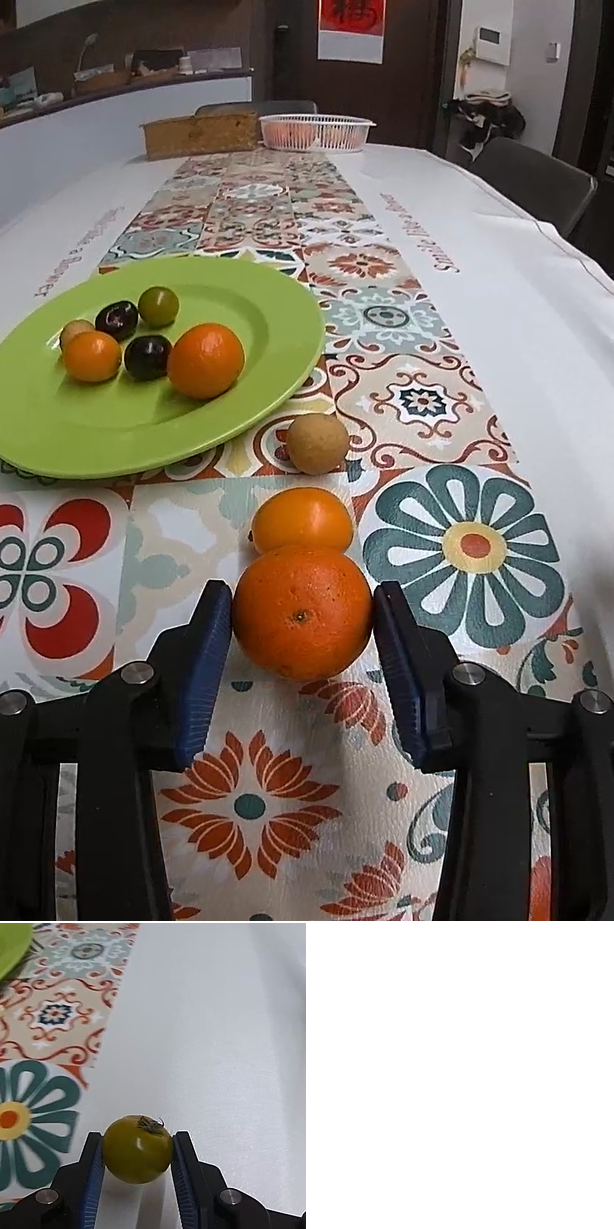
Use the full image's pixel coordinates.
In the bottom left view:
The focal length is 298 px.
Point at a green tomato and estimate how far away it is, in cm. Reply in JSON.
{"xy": [137, 1149], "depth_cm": 10.5}
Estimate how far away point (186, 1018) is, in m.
0.210
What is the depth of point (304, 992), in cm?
22.8
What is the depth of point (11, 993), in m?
0.241
